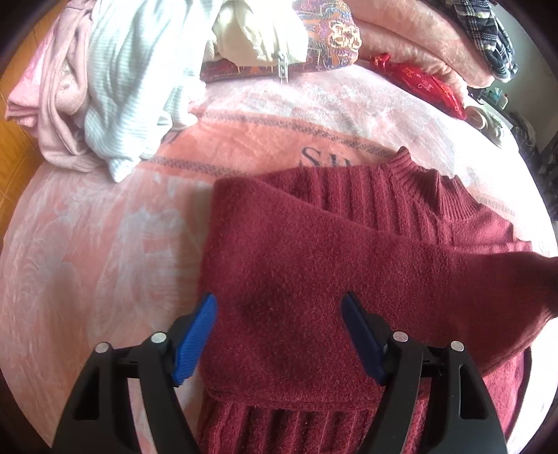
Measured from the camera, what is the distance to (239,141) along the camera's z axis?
0.242m

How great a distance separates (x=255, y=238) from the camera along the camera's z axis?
160 millimetres

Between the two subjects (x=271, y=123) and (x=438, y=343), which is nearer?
(x=438, y=343)

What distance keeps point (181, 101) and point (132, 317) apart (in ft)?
0.855

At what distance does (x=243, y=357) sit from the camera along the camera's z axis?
127 millimetres

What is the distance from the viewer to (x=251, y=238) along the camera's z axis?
0.159 m

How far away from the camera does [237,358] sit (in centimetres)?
12.6

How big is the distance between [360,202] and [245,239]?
115mm

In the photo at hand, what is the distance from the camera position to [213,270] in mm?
154

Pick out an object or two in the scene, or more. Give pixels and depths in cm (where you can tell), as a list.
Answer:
- patterned cushion (331, 35)
- dark red knit sweater (314, 244): 16.1 cm

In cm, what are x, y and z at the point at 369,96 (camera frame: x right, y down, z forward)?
(17.7, -27.4, 32.4)

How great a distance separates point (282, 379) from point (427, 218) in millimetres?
208

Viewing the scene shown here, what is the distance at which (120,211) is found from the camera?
0.206m

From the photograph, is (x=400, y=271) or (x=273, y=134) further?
(x=273, y=134)

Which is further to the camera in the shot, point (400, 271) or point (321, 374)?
point (400, 271)

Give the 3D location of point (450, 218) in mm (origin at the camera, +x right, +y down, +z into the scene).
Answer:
(200, -22, 189)

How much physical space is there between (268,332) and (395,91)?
1.759 feet

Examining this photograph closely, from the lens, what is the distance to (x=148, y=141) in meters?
0.216
